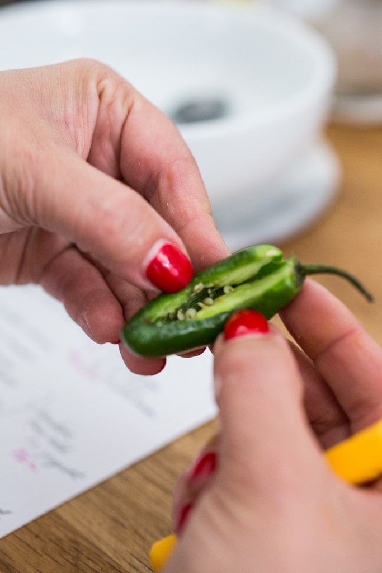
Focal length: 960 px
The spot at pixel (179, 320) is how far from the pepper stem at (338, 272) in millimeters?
55 millimeters
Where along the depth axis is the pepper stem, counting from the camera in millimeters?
315 millimeters
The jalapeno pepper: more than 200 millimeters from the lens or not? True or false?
true
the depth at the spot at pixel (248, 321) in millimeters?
284 millimeters
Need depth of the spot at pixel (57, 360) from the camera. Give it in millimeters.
404 millimeters
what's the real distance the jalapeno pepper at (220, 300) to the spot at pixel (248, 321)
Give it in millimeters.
25 millimeters
